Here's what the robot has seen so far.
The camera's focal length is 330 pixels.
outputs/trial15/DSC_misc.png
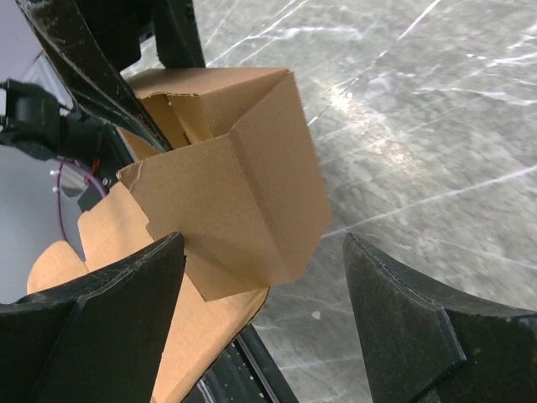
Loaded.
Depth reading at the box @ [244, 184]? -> The box @ [244, 184] lies at roughly 13.9 cm from the camera.
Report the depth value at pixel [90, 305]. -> From the lens, pixel [90, 305] is about 7.4 cm away.
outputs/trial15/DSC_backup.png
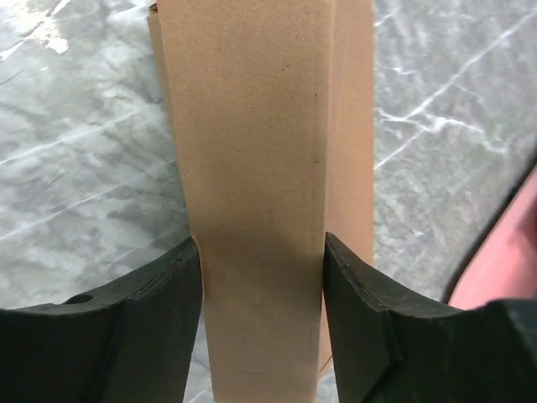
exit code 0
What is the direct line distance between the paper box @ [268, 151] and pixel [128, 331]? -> The distance separating the paper box @ [268, 151] and pixel [128, 331] is roughly 6.6 cm.
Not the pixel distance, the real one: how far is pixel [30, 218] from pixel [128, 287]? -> Going straight from pixel [30, 218] to pixel [128, 287] covers 9.5 cm.
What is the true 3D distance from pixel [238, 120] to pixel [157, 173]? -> The 3D distance between pixel [238, 120] and pixel [157, 173] comes to 8.3 cm.
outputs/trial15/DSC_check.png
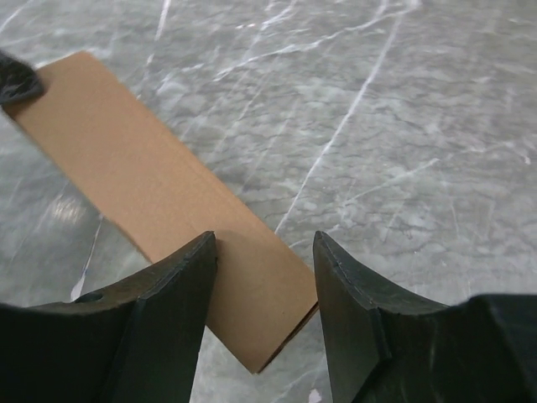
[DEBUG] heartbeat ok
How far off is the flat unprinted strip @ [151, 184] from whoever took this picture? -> The flat unprinted strip @ [151, 184] has a depth from the camera of 15.5 cm.
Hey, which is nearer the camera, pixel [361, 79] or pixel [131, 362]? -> Of the two, pixel [361, 79] and pixel [131, 362], the one nearest the camera is pixel [131, 362].
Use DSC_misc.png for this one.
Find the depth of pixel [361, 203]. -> The picture puts pixel [361, 203] at a depth of 34.9 cm.
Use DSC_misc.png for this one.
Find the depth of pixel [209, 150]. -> The camera sees pixel [209, 150] at a depth of 12.8 cm.
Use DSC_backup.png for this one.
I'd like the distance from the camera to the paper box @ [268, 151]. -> The range from the camera to the paper box @ [268, 151] is 10.9 cm.
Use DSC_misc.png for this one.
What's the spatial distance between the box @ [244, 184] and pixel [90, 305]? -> The 3D distance between the box @ [244, 184] and pixel [90, 305] comes to 7.7 cm.
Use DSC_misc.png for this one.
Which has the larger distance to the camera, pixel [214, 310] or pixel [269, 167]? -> Depth comparison of pixel [214, 310] and pixel [269, 167]: the farther is pixel [214, 310].
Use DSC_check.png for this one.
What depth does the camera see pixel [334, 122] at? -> Relative to the camera, pixel [334, 122] sits at a depth of 27.9 cm.
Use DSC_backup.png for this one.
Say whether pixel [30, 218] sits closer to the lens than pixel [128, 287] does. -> no
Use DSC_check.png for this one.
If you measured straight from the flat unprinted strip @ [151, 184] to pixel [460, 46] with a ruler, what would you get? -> The distance separating the flat unprinted strip @ [151, 184] and pixel [460, 46] is roughly 31.7 cm.
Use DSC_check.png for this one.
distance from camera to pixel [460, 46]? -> Relative to the camera, pixel [460, 46] sits at a depth of 31.3 cm.
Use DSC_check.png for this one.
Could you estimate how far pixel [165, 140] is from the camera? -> Looking through the camera, pixel [165, 140] is about 16.4 cm away.
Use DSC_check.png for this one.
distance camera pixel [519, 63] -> The z-distance from the camera to pixel [519, 63] is 31.3 cm.
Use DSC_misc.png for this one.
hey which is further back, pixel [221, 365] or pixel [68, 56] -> Measured from the camera, the farther of pixel [221, 365] and pixel [68, 56] is pixel [221, 365].
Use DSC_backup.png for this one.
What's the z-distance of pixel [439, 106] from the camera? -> Pixel [439, 106] has a depth from the camera of 28.6 cm.
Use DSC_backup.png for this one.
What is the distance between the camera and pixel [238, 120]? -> Looking through the camera, pixel [238, 120] is about 10.6 cm away.
